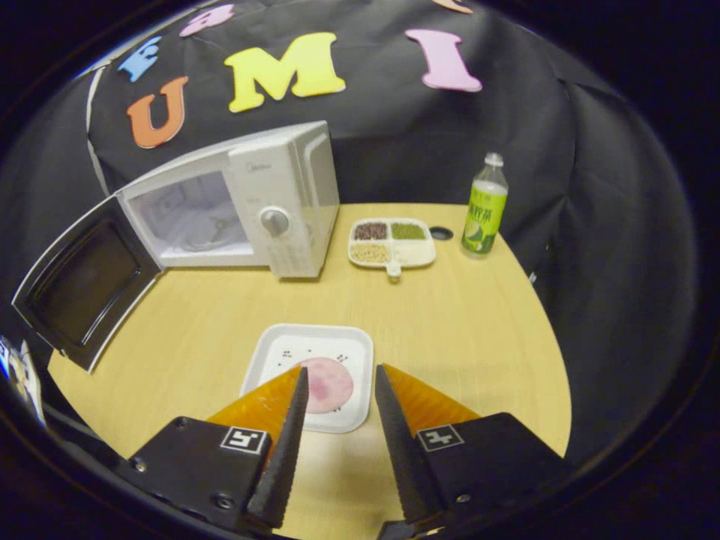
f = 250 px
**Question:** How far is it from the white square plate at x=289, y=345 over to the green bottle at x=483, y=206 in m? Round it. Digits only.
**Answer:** 0.37

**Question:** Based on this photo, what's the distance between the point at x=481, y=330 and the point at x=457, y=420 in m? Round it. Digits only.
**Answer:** 0.24

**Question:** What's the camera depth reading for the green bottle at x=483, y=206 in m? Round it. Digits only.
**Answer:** 0.33

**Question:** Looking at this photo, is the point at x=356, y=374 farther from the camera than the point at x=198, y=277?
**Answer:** no

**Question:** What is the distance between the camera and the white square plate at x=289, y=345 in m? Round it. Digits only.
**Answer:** 0.29

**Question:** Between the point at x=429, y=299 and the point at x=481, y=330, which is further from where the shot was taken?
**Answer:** point at x=429, y=299

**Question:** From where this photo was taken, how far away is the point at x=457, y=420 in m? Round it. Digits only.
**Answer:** 0.08

